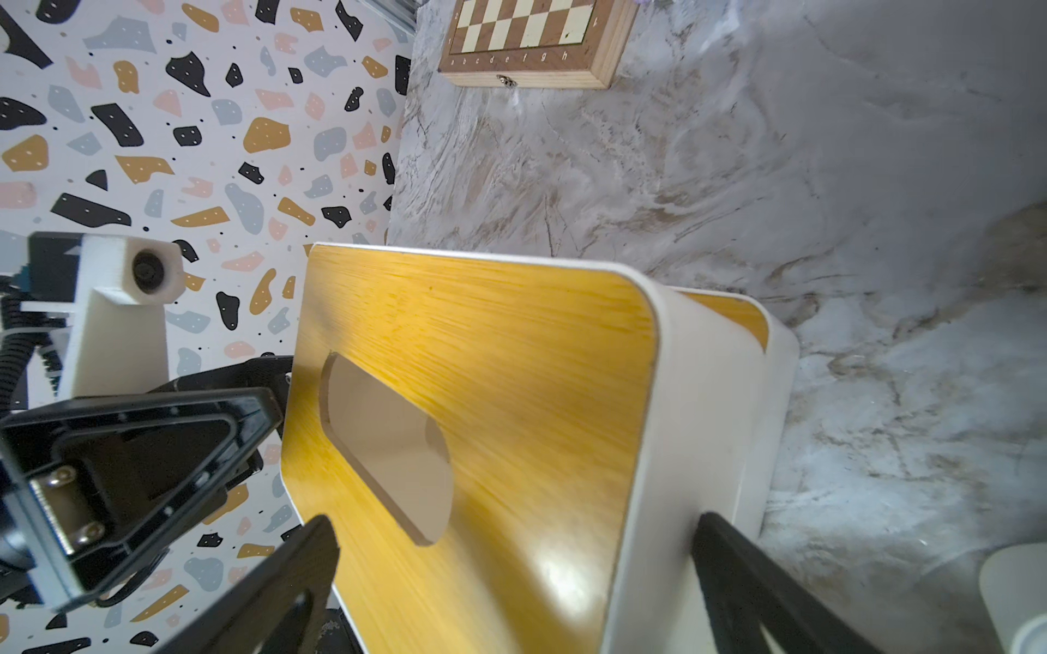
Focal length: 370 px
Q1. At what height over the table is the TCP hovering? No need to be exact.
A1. 18 cm

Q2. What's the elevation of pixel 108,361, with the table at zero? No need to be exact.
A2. 26 cm

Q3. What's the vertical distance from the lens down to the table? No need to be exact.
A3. 25 cm

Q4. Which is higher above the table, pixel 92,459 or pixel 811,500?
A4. pixel 92,459

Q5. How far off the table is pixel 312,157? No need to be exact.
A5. 9 cm

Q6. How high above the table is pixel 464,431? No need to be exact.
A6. 19 cm

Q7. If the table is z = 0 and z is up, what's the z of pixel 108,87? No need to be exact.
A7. 30 cm

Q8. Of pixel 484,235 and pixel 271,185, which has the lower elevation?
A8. pixel 484,235

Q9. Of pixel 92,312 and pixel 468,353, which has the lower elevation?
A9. pixel 468,353

